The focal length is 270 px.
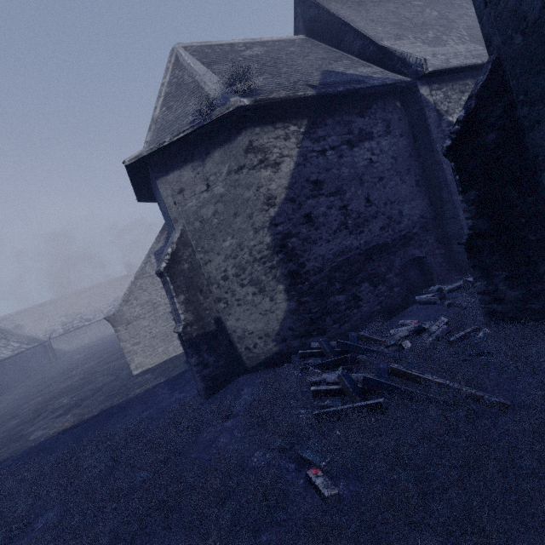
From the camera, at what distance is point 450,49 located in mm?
10414

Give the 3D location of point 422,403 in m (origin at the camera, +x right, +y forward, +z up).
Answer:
(2.30, 4.17, -2.00)

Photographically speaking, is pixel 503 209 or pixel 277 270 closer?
pixel 503 209

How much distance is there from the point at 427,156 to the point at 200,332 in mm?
9557

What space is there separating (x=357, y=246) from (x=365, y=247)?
0.33m

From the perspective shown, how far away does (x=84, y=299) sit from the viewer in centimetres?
4772

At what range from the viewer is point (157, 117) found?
873cm

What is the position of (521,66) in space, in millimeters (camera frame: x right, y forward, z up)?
(3637, 3979, 3003)

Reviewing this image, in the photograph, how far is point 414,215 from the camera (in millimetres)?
9430

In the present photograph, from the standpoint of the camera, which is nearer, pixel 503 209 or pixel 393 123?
pixel 503 209

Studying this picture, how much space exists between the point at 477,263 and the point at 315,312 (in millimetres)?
3887

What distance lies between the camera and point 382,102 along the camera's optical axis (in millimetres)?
9109

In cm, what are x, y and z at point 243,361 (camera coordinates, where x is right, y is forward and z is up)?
(-91, 870, -284)

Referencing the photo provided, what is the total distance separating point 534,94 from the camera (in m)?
3.92

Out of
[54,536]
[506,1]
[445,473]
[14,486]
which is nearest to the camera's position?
[445,473]

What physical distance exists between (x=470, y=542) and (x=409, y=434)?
1.32 m

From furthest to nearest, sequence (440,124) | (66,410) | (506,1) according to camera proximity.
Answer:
(66,410) > (440,124) > (506,1)

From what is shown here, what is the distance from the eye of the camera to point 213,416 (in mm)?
6395

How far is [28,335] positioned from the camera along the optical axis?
33906mm

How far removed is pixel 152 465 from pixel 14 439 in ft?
33.3

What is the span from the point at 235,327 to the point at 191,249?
2.81 m

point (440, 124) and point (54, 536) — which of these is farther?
point (440, 124)

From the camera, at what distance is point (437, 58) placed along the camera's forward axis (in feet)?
31.0
